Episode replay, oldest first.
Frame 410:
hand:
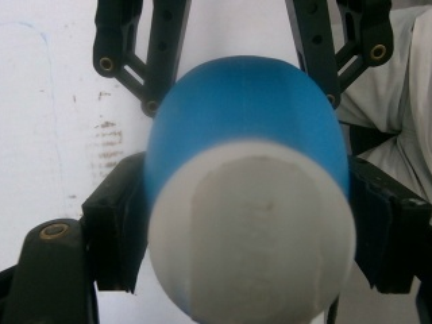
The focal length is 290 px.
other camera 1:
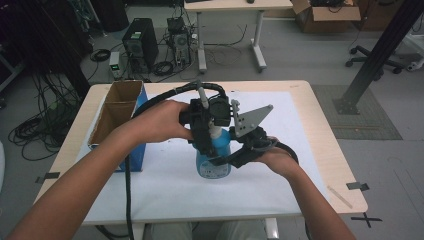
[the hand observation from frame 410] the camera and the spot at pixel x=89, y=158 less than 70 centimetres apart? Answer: Yes.
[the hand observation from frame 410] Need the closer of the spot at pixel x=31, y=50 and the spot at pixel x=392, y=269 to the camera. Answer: The spot at pixel x=392, y=269.
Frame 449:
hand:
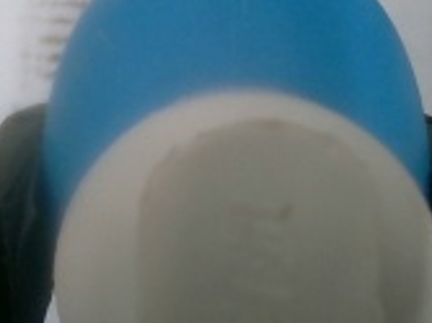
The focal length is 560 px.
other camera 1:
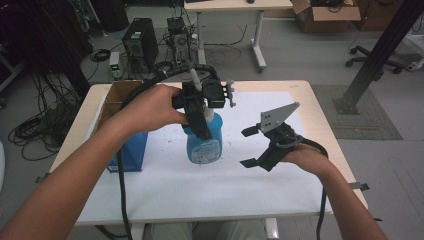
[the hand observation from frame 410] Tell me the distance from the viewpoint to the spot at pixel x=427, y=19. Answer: 39.0 centimetres.
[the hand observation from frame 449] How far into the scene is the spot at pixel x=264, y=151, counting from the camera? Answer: 6.7 centimetres.
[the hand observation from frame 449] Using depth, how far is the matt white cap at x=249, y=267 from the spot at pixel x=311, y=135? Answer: 1.7 centimetres.
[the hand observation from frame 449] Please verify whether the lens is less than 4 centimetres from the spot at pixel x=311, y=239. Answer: No.
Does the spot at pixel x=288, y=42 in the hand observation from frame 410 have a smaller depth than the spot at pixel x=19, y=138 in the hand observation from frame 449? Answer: No.
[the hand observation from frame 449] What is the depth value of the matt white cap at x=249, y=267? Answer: 6.7 centimetres.
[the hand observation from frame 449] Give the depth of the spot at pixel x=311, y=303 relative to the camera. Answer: 6.8 centimetres.
